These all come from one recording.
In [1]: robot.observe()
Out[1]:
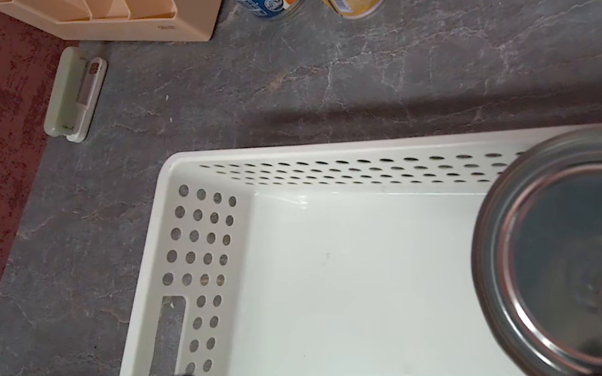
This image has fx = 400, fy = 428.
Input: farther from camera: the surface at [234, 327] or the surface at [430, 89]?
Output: the surface at [234, 327]
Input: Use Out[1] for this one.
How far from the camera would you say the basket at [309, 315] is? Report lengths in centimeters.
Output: 31.4 centimetres
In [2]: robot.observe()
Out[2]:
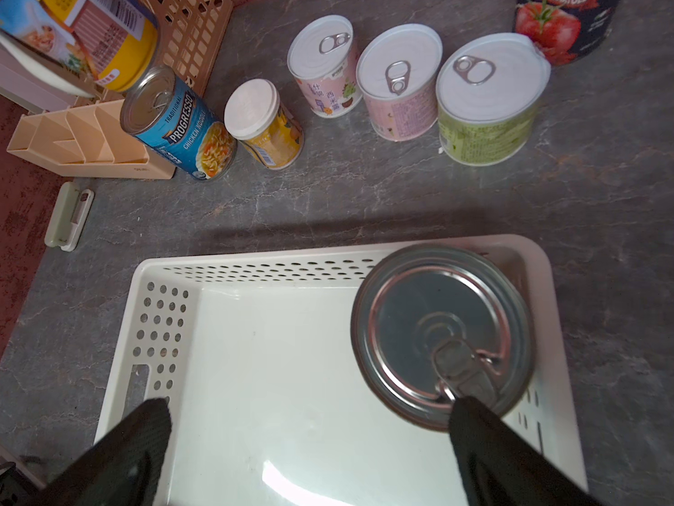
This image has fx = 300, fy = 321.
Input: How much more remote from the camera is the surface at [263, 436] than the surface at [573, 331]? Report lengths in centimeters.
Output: 4.8 centimetres
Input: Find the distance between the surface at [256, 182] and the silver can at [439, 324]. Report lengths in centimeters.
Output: 28.8 centimetres
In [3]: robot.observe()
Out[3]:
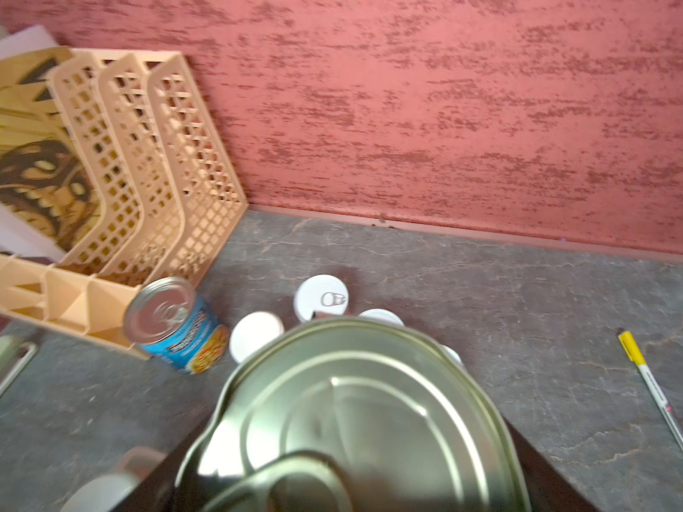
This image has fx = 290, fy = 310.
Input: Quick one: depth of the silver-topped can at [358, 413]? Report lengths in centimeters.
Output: 7.8 centimetres
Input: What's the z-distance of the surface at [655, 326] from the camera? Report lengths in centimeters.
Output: 39.4 centimetres
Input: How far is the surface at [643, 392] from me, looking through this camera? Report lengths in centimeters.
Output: 35.2 centimetres
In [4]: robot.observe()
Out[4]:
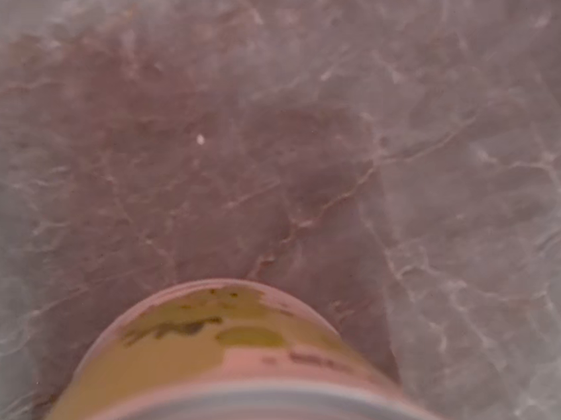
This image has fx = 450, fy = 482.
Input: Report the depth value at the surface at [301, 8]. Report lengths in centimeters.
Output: 10.9 centimetres
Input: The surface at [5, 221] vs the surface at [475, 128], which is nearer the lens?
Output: the surface at [5, 221]
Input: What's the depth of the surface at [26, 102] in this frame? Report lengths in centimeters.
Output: 9.5 centimetres
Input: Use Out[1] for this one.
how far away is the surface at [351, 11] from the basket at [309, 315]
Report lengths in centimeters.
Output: 22.9 centimetres
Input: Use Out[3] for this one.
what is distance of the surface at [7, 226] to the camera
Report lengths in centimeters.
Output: 41.2 centimetres
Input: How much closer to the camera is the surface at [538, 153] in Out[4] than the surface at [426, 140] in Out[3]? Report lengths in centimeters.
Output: 32.2 centimetres
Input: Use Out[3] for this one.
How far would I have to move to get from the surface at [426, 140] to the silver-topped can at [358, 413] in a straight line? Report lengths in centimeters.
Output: 43.8 centimetres
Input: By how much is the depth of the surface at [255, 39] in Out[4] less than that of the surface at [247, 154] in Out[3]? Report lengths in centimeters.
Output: 44.6 centimetres
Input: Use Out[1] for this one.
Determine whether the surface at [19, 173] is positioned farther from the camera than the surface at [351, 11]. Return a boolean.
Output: true
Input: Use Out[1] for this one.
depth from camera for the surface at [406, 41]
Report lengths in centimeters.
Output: 30.8 centimetres
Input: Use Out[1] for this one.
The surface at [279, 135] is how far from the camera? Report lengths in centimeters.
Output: 37.2 centimetres
